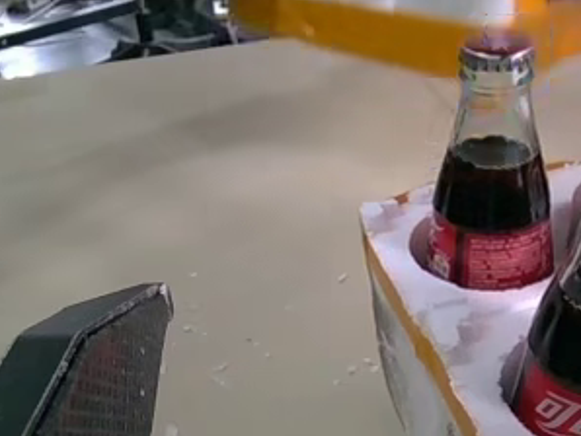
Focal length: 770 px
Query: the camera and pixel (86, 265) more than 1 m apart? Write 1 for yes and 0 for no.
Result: 0
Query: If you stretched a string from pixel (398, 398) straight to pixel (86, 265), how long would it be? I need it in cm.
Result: 23.7
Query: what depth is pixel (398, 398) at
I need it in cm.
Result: 34.4
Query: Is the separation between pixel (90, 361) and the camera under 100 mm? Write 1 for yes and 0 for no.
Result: 1
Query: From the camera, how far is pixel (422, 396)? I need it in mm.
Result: 302
